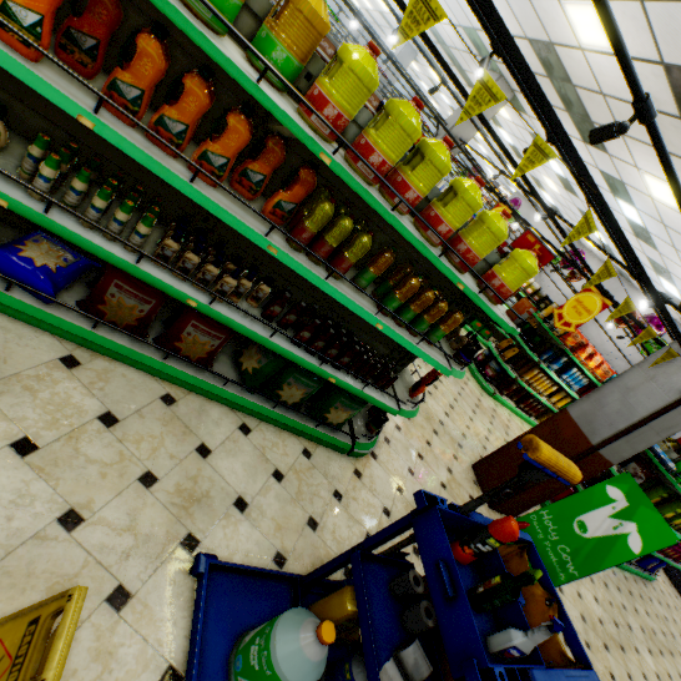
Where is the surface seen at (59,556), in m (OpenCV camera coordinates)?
(-1.28, 0.99, 1.83)

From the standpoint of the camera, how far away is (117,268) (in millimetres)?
2492

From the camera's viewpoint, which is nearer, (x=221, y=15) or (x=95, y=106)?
(x=221, y=15)

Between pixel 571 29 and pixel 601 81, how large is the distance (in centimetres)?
96

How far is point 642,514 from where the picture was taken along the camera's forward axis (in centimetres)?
429

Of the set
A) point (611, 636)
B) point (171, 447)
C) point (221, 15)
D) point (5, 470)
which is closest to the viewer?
point (221, 15)

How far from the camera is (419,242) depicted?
244 cm

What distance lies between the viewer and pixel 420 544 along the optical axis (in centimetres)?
187

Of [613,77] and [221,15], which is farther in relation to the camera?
[613,77]

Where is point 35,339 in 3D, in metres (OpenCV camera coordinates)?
(-1.82, 0.00, 2.45)

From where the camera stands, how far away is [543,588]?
2270 mm

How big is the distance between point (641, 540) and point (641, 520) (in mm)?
212

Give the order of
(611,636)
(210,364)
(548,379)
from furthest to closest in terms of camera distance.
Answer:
(548,379) → (611,636) → (210,364)

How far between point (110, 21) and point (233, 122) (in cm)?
65

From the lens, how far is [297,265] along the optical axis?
2.45 metres

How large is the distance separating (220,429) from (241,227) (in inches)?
59.5

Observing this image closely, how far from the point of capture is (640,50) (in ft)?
16.8

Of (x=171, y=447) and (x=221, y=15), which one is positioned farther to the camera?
(x=171, y=447)

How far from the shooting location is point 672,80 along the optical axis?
4.99 meters

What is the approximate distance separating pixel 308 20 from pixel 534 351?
8.36 m

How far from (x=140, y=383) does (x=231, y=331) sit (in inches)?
27.4

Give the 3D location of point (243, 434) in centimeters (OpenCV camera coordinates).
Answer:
(-75, 74, 310)

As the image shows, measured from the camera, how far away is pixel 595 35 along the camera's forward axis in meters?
5.70
